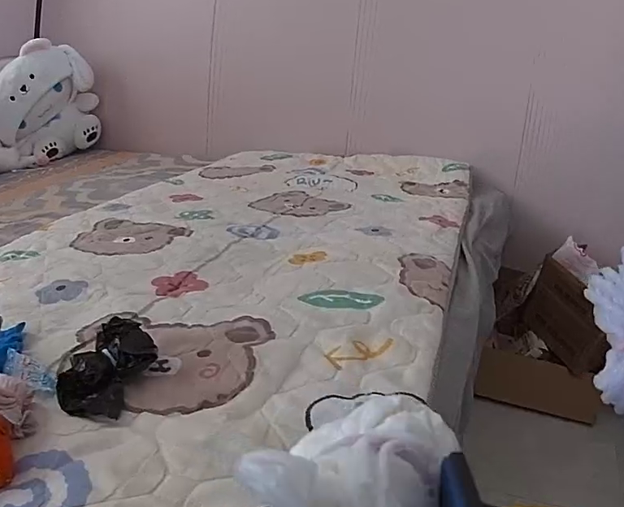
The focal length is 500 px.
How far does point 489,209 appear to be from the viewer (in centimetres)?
128.4

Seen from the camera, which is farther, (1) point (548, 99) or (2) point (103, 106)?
(2) point (103, 106)

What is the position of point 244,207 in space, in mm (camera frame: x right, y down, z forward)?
(-156, -108, 1148)

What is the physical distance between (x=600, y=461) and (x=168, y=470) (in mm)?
1248

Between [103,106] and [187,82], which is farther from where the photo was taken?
[103,106]

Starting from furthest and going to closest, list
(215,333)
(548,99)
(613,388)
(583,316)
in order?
1. (548,99)
2. (583,316)
3. (215,333)
4. (613,388)

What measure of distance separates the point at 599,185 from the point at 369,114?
2.708 feet

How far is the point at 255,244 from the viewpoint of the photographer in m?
0.874

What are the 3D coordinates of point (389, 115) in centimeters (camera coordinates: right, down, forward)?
(26.0, -49.2, 170.8)

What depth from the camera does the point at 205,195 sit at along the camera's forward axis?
4.166ft

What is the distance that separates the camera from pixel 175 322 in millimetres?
579

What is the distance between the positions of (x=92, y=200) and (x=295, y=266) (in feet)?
2.806

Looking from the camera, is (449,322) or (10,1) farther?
(10,1)

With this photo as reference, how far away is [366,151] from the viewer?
1780mm

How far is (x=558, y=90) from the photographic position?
1431mm

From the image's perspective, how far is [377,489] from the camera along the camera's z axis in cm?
9.4

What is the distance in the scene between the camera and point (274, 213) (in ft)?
3.610

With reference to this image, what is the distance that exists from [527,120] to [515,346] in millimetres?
746

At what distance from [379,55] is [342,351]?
1403 millimetres

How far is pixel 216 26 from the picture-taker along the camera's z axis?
1.867m

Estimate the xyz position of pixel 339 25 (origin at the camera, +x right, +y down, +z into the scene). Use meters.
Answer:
(0.075, -0.831, 1.679)

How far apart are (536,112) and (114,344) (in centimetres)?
148.2

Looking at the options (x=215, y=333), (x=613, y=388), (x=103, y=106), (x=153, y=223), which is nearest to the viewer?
(x=613, y=388)
